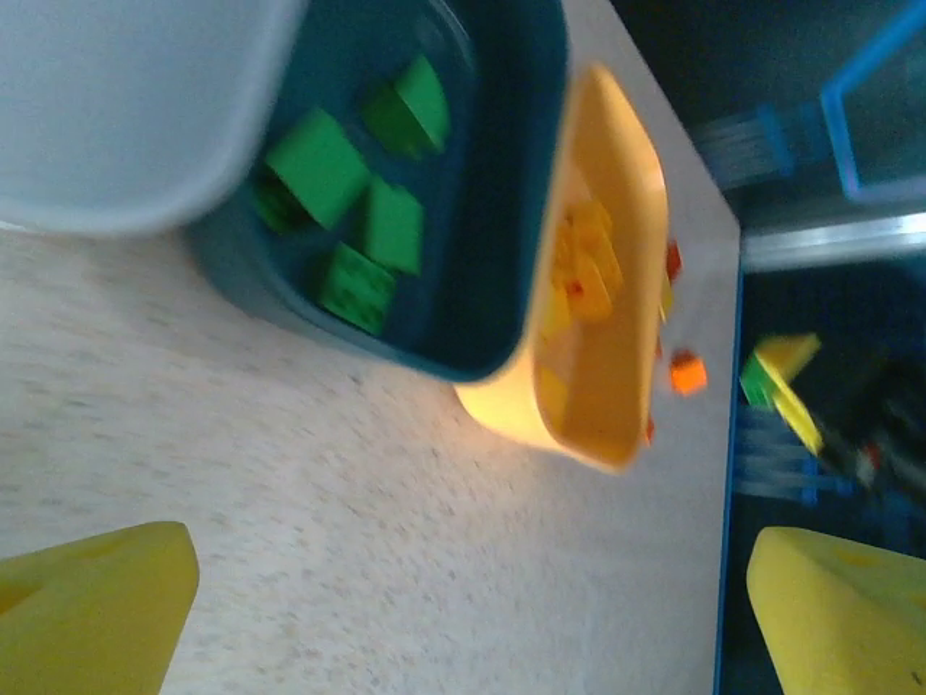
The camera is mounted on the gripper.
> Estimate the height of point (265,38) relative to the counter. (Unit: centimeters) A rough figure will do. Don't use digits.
seven centimetres
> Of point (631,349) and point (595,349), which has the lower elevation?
point (595,349)
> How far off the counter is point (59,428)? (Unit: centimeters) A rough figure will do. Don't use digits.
zero centimetres
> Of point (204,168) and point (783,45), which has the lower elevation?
point (204,168)
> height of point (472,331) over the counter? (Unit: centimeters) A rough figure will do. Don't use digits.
four centimetres
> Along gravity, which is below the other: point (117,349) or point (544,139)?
point (117,349)
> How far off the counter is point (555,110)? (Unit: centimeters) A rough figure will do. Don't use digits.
six centimetres
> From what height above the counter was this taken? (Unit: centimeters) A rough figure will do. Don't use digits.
twenty-two centimetres
